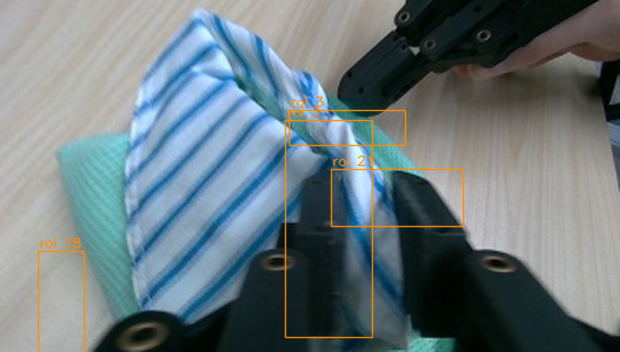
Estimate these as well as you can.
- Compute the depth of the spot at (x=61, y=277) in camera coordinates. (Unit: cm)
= 15.0
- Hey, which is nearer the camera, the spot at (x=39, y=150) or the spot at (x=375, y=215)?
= spot at (x=375, y=215)
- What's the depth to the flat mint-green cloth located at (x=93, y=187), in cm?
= 16.2
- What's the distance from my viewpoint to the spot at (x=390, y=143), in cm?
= 20.3
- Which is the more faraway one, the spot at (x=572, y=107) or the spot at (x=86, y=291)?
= spot at (x=572, y=107)
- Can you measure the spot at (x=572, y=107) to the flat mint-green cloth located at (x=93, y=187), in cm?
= 29.3
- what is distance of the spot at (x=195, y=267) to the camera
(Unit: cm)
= 12.1
